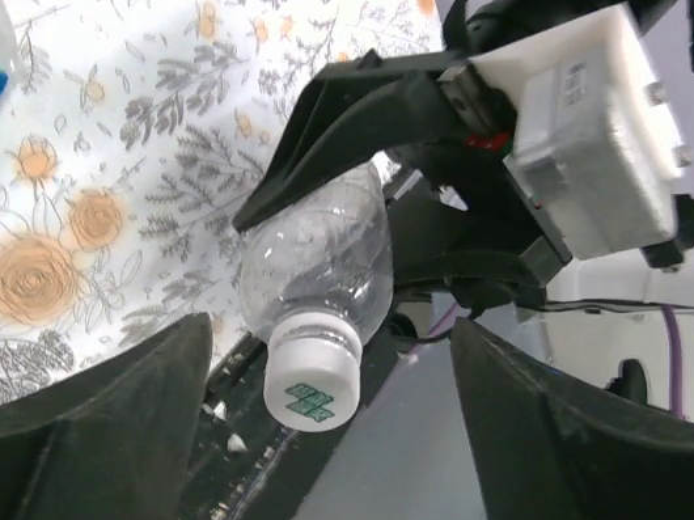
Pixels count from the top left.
If the white cap at 312,376 rested centered on top of the bottle at 314,287, would it hide the bottle at 314,287 from a camera looking straight down? no
Is the statement that the bottle at 314,287 outsizes the white cap at 312,376 in real life untrue? no
Would a gripper entering from the right border of the photo reach the flowered cloth at 79,235 sooner than one entering from the left border? no
